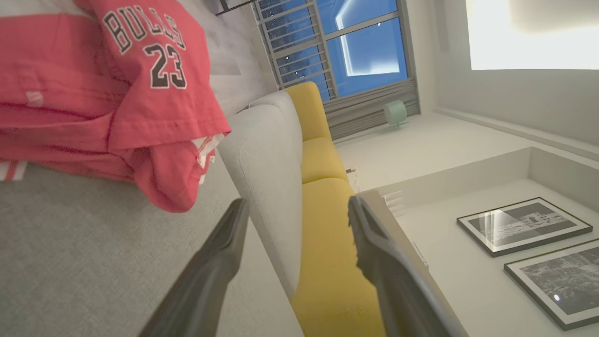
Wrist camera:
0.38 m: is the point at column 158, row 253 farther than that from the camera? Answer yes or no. No
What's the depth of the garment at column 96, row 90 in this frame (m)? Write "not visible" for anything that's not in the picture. 0.16
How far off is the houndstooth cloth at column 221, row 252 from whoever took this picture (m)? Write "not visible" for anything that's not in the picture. not visible
